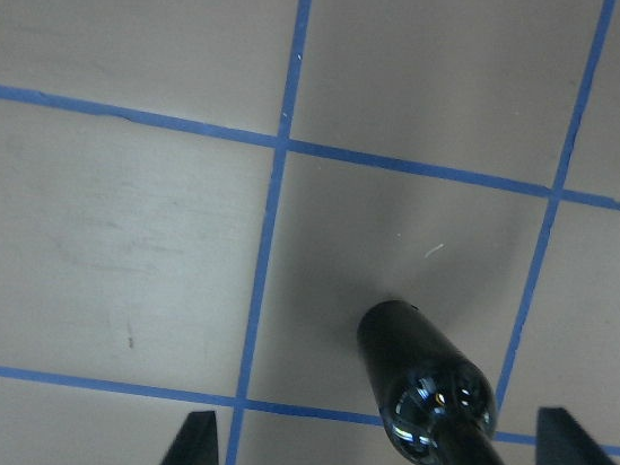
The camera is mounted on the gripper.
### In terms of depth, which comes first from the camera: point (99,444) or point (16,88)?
Point (16,88)

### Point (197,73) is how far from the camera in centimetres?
41.8 cm

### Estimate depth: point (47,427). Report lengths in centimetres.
48.6 cm

